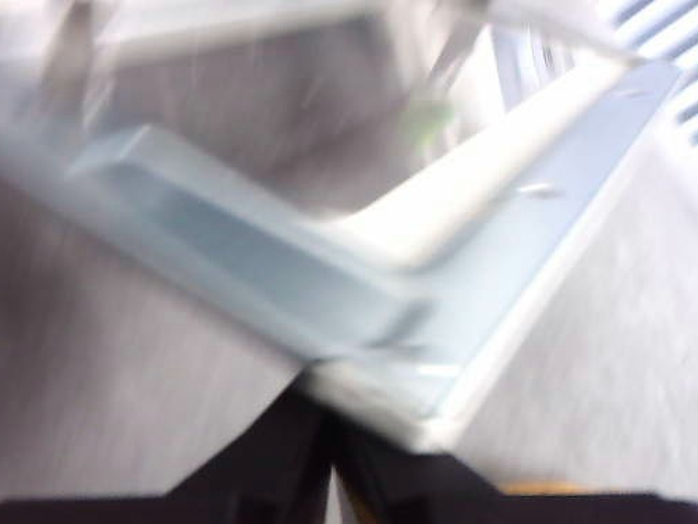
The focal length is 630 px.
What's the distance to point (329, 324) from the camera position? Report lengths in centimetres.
About 10.8 centimetres.
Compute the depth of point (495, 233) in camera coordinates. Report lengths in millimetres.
About 151 millimetres.
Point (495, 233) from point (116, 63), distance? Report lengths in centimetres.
About 17.4 centimetres.
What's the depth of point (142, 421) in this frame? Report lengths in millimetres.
About 200 millimetres.
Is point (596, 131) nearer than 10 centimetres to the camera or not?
No.
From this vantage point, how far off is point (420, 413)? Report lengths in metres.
About 0.092 metres.
